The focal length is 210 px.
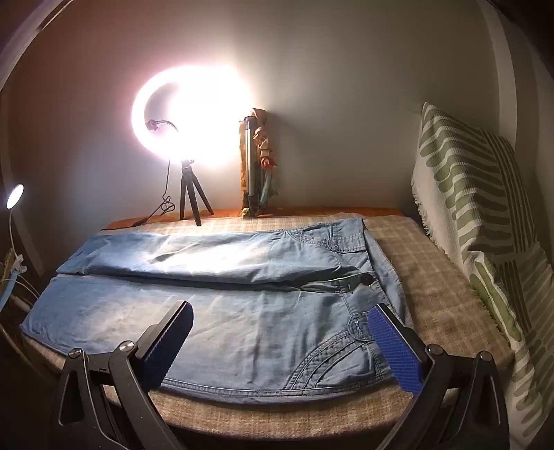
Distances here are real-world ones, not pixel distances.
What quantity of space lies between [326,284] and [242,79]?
1.932 feet

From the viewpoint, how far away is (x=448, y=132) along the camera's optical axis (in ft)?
1.41

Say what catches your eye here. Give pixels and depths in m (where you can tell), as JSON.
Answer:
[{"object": "green-patterned cushion", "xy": [477, 222]}, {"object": "folded tripod", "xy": [254, 166], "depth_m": 0.577}]

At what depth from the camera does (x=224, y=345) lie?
28.1 cm

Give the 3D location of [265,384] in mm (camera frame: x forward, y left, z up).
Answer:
(227, 17, -185)

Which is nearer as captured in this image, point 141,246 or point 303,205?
point 141,246

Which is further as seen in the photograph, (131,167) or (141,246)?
(131,167)

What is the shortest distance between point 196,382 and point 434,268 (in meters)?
0.53

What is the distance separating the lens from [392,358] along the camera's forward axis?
0.255ft

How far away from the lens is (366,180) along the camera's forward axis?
25.79 inches

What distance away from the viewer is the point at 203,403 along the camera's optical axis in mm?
204

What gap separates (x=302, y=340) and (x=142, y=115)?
0.65 m

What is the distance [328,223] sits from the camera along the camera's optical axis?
53.0cm

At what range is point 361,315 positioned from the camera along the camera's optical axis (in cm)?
30.0

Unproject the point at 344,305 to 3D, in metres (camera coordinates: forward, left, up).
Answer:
(0.327, -0.107, -0.108)

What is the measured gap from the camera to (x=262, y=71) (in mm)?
477

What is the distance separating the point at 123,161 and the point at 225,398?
800 millimetres
